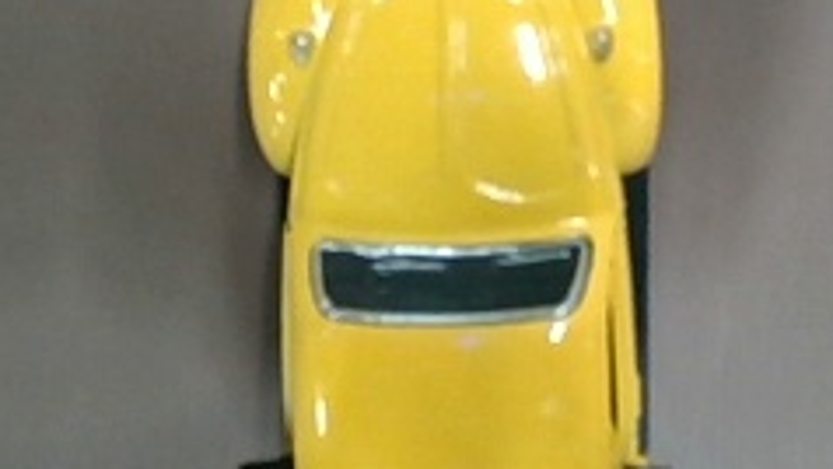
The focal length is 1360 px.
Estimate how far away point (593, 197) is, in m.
0.140
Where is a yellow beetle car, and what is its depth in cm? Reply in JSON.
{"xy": [456, 33], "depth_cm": 13.7}
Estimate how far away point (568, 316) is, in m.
0.138
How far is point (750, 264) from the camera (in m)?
0.172
